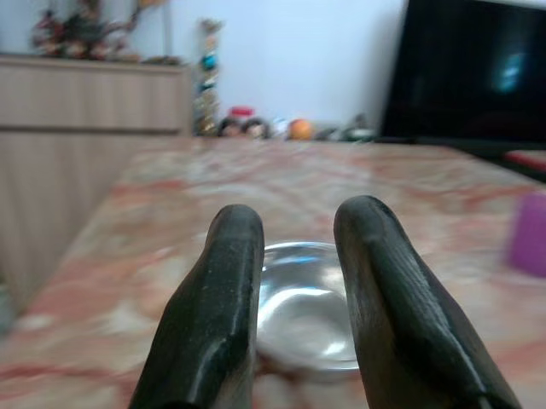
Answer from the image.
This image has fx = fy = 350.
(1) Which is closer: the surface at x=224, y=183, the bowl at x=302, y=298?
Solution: The bowl at x=302, y=298 is closest.
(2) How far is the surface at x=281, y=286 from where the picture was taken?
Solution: I'd say 30.8cm.
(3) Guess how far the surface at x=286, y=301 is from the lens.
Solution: Estimated at 30.3cm.
